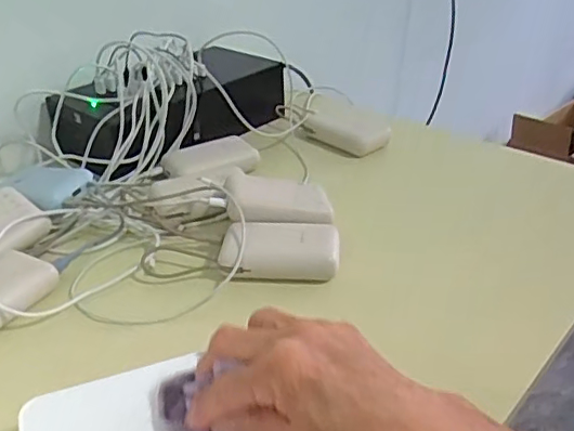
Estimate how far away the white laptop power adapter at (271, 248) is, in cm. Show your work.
Endpoints: (219, 249), (339, 253)
True size ~ 10.7 cm
Size in the image = sqrt((339 - 219)**2 + (253 - 249)**2) = 120 px
Focal length ~ 600 px
Depth = focal length * true size / size in the image = 600 * 10.7 / 120 = 53.5 cm
